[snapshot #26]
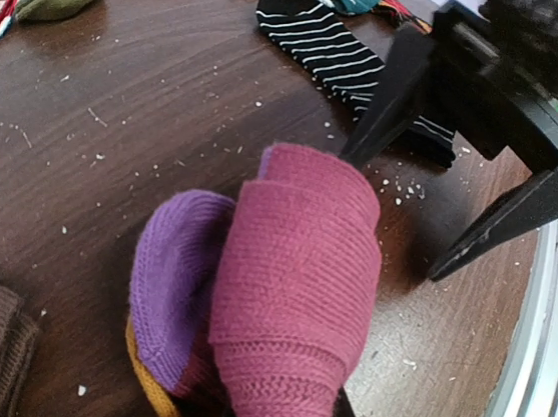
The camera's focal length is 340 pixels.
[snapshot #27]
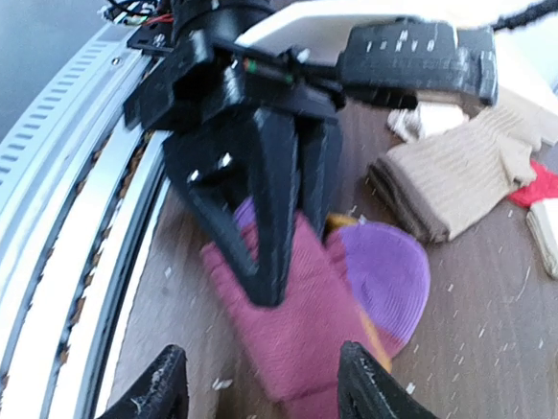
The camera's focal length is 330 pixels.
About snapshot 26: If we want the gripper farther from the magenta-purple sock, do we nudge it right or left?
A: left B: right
B
